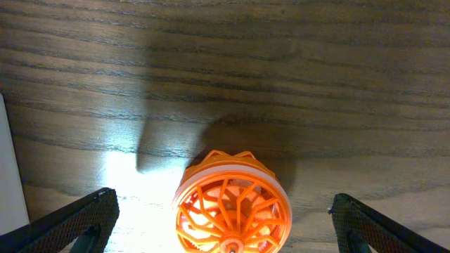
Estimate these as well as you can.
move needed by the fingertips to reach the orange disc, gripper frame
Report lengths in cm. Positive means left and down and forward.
[-0.4, -0.3, -0.1]
